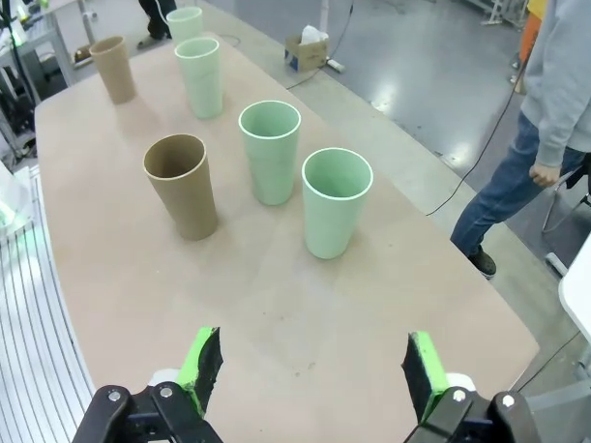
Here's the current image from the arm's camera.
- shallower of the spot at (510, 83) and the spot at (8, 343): spot at (8, 343)
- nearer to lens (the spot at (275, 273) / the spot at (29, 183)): spot at (275, 273)
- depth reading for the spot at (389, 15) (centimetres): 317.1
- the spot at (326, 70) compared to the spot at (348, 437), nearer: spot at (348, 437)
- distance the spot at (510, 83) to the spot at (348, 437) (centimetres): 323.3
